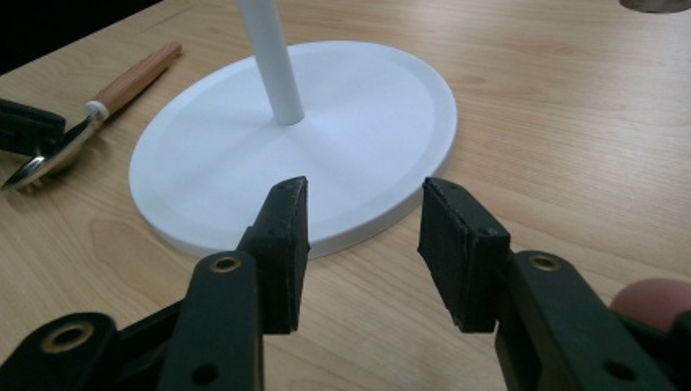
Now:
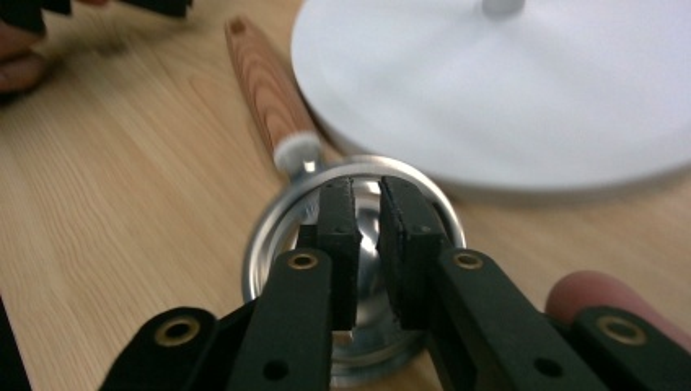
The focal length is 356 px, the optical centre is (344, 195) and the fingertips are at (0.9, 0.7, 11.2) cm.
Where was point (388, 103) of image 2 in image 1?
[197, 197]
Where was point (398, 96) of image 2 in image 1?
[205, 191]
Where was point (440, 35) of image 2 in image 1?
[245, 141]
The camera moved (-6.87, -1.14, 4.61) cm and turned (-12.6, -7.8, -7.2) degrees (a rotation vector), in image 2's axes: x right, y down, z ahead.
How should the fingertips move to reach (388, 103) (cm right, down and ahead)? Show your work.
Same point in image 1: (197, 197)
Lens distortion: small
Without the rotation = (197, 197) rotated by (12.6, 7.8, 7.2) degrees = (254, 104)
Shift in x = 254 - 388 = -134 px
Pixels from centre = 254 - 344 = -90 px
Depth = (focal length * move right - pixels from centre * move ahead) / shift = (356 * (-6.87) - (-90) * 4.61) / (-134) = (-2445.72 - (-414.9)) / (-134) = -2030.82 / (-134) = 15.2 cm
Right of the camera = (x - centre x) * depth / focal length = (388 - 344) * 15.2 / 356 = 1.9 cm
Down from the camera = (y - centre y) * depth / focal length = (103 - 195) * 15.2 / 356 = -3.9 cm
From the fingertips = (right, down, depth) - fingertips = (1.9, -3.9, 15.2) - (0.9, 0.7, 11.2) = (1.0, -4.6, 4.0) cm
Is that point where the fingertips would close? no
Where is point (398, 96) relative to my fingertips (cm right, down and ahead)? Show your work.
Same point in image 1: (205, 191)
Lens distortion: small
Without the rotation = (205, 191) rotated by (12.6, 7.8, 7.2) degrees = (261, 99)
Shift in x = 261 - 398 = -137 px
Pixels from centre = 261 - 344 = -83 px
Depth = (focal length * move right - pixels from centre * move ahead) / shift = (356 * (-6.87) - (-83) * 4.61) / (-137) = (-2445.72 - (-382.63)) / (-137) = -2063.09 / (-137) = 15.1 cm
Right of the camera = (x - centre x) * depth / focal length = (398 - 344) * 15.1 / 356 = 2.3 cm
Down from the camera = (y - centre y) * depth / focal length = (96 - 195) * 15.1 / 356 = -4.2 cm
From the fingertips = (right, down, depth) - fingertips = (2.3, -4.2, 15.1) - (0.9, 0.7, 11.2) = (1.4, -4.9, 3.9) cm
Is that point where the fingertips would close? no
